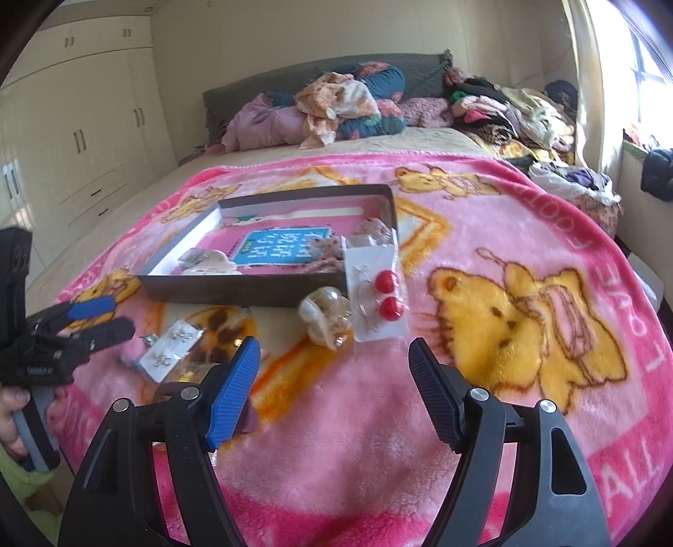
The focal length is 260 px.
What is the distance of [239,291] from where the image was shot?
0.232 m

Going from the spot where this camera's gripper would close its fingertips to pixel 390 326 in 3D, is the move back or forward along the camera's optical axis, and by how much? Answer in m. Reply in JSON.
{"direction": "forward", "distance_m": 0.051}

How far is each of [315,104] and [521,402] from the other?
1.285 meters

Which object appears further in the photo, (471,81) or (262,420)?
(471,81)

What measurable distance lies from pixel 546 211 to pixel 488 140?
1189 mm

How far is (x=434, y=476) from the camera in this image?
0.096 m

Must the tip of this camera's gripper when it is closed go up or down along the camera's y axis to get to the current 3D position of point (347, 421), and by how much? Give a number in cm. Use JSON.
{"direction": "down", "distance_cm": 5.6}

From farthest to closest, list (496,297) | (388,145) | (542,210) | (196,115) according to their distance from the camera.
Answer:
1. (196,115)
2. (388,145)
3. (542,210)
4. (496,297)

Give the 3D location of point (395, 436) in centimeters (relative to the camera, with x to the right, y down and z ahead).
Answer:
(3.7, 9.6, 13.1)

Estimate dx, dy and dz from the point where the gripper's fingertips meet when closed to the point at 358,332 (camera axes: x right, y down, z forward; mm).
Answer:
(16, 3, 51)

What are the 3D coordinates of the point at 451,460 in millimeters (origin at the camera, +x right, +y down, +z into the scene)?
(62, 98, 101)

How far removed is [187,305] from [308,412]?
0.186 m

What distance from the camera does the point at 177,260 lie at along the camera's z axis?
294 mm

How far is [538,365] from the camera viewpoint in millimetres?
136

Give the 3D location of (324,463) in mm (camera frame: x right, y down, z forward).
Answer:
(-6, 113, 126)

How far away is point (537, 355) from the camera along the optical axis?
13.9 centimetres

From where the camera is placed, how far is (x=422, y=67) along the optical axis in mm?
1389

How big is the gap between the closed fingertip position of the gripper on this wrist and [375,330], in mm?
58

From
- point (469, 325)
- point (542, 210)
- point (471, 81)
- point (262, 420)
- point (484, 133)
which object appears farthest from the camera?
point (471, 81)

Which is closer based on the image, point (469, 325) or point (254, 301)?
point (469, 325)

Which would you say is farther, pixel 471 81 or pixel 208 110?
pixel 208 110

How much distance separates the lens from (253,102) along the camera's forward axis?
1652mm

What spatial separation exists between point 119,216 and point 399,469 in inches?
50.15

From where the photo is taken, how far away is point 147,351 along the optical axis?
0.193 m

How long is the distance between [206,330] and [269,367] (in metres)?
0.080

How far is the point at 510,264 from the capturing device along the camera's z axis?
0.239m

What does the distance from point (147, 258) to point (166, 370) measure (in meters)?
0.301
